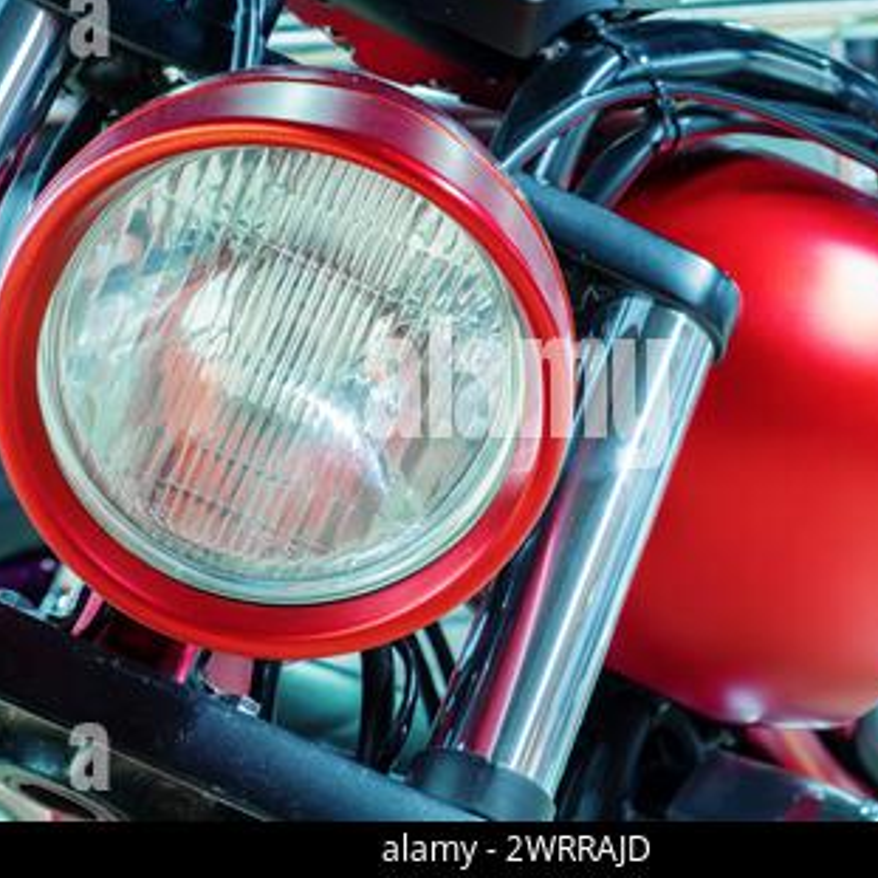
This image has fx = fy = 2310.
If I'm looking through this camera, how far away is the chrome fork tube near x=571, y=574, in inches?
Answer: 36 in
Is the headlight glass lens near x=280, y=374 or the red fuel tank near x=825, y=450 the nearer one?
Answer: The headlight glass lens
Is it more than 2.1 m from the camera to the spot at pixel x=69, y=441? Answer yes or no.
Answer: No
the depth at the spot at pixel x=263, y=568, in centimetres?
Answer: 86 cm
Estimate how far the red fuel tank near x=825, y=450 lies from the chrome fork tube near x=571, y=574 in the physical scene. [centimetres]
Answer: 23 cm
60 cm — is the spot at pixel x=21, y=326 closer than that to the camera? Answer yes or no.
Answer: No
